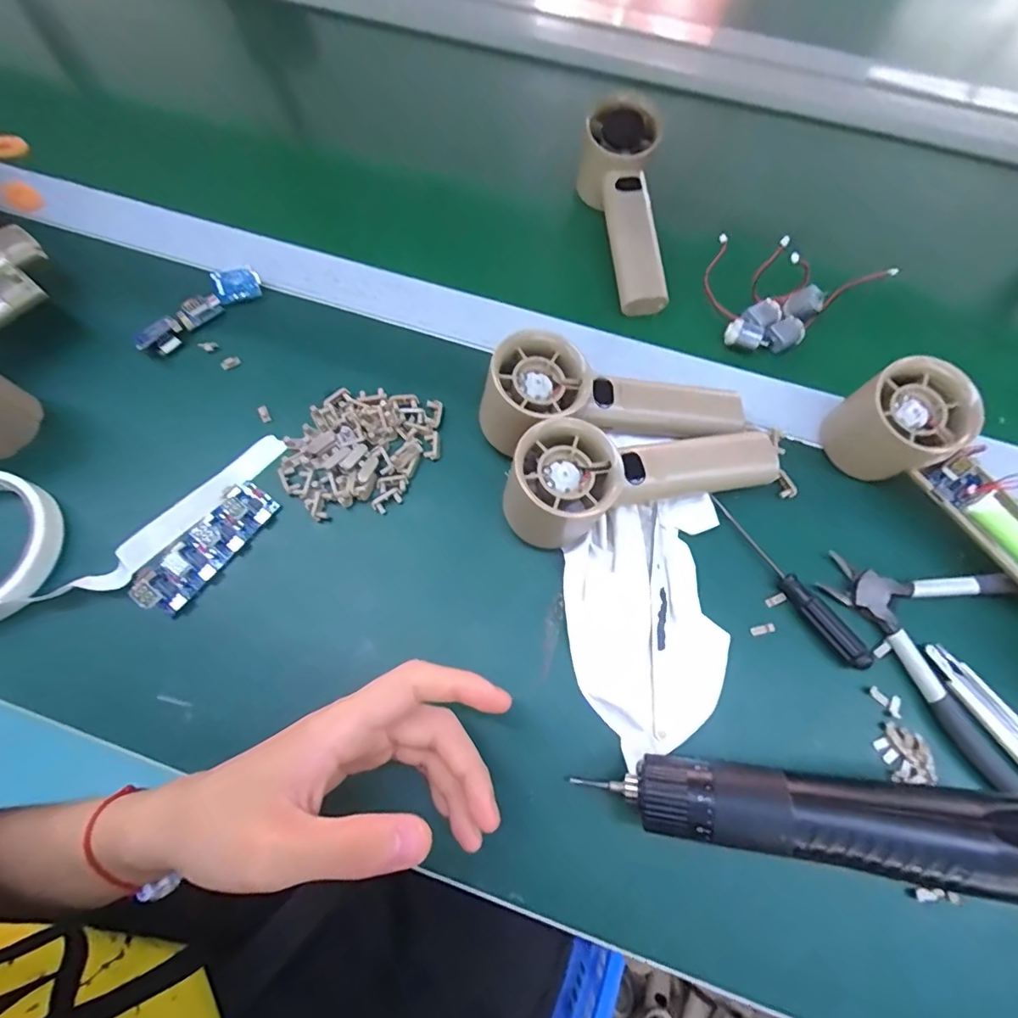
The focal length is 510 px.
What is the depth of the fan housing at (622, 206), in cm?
38.6
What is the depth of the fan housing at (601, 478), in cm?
29.5
